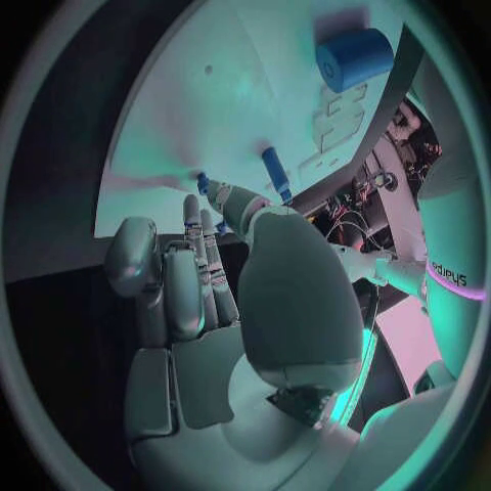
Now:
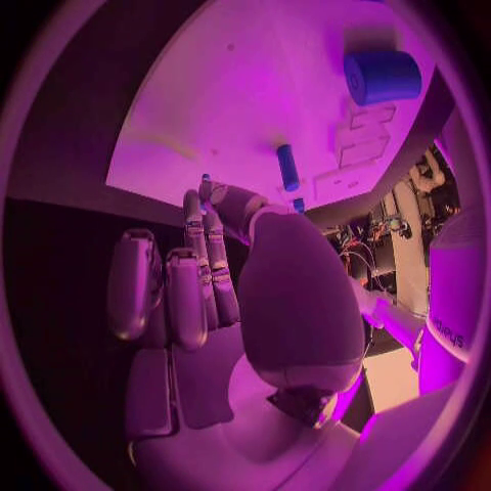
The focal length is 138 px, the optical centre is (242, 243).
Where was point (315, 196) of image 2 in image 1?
[300, 183]
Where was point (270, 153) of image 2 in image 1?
[256, 159]
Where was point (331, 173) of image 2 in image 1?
[313, 158]
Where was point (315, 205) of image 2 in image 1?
[301, 190]
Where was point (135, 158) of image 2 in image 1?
[122, 202]
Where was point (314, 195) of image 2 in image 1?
[299, 182]
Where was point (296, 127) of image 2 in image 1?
[277, 128]
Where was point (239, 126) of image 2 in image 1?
[224, 142]
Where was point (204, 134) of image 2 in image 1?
[190, 160]
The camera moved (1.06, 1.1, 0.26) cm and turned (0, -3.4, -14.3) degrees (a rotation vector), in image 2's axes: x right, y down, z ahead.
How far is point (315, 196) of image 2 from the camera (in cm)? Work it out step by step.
Match in image 1: (300, 183)
Lens distortion: too large to triangulate
Depth by eye: about 26.6 cm
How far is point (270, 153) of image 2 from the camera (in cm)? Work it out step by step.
Match in image 1: (256, 159)
Lens distortion: too large to triangulate
Depth by eye: about 13.7 cm
